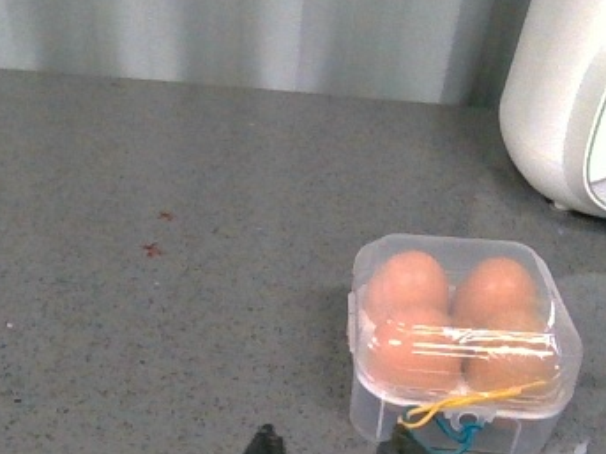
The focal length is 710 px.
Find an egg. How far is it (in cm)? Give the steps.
Location: (409, 281)
Opposite edges: (366, 290), (448, 278)
Span in pixels = sqrt((448 - 366)**2 + (290 - 278)**2) = 83 px
Actual span ~ 4.2 cm
Distance from the camera = focal length * actual span / span in pixels = 710 * 4.2 / 83 = 35.9 cm
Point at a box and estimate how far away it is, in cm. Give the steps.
Location: (463, 334)
Opposite edges: (349, 339), (579, 357)
Span in pixels = sqrt((579 - 349)**2 + (357 - 339)**2) = 231 px
Actual span ~ 10.0 cm
Distance from the camera = focal length * actual span / span in pixels = 710 * 10.0 / 231 = 30.7 cm
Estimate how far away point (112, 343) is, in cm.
37.9
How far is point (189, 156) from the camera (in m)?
0.59
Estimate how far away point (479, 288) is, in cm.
34.7
